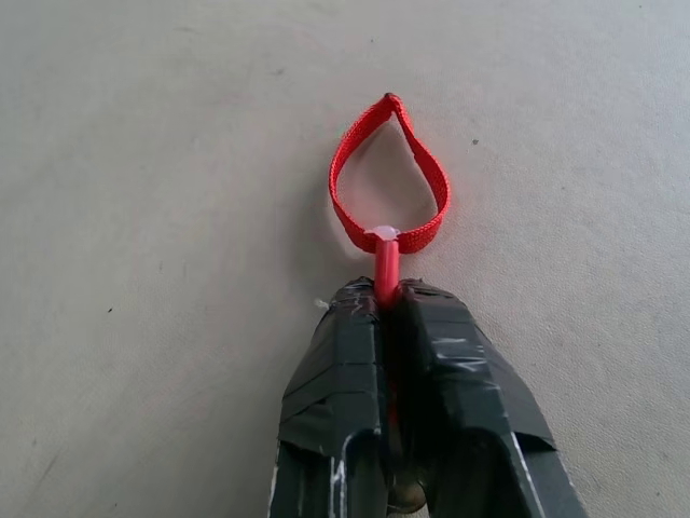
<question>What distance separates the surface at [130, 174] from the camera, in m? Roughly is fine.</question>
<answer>0.14 metres</answer>
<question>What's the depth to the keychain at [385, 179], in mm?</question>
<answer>125 millimetres</answer>
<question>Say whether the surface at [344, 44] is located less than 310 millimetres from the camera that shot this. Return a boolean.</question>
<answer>True</answer>
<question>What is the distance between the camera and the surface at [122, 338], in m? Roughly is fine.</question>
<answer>0.11 metres</answer>
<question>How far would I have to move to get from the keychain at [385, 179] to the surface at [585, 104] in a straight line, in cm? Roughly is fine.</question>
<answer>7 centimetres</answer>
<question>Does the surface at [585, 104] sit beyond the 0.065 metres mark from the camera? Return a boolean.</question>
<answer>True</answer>
